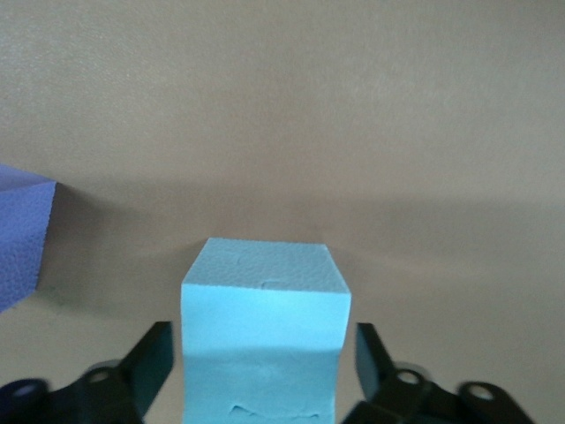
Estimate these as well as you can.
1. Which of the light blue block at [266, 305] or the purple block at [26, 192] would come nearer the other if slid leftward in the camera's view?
the light blue block
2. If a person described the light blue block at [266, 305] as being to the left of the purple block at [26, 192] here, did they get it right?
no
